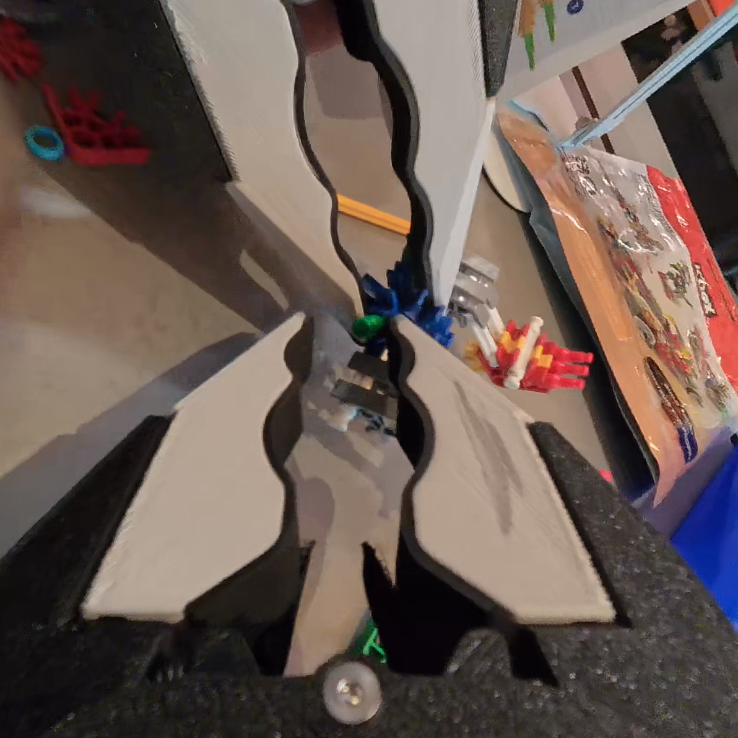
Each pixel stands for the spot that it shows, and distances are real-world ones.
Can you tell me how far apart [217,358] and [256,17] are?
9.4 cm

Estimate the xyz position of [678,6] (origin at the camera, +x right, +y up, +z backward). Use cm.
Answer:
(12.8, 15.0, -21.2)

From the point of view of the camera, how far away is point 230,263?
0.176m

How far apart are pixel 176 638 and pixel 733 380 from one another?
528 millimetres

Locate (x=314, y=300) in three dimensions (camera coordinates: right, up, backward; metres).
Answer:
(-0.021, 0.027, -0.194)

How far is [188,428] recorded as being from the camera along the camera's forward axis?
0.299ft

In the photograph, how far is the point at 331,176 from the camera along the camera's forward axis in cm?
22.1

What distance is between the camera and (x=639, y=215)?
0.431 m

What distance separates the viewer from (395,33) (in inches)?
4.52

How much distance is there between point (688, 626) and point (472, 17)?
0.413 feet

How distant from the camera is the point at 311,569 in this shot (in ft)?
0.524

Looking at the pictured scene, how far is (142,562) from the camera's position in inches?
2.65

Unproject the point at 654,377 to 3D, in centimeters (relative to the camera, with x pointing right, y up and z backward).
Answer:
(18.0, -0.6, -32.2)

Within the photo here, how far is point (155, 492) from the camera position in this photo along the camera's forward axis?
78mm

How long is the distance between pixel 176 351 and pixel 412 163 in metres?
0.089

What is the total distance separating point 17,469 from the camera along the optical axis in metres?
0.120
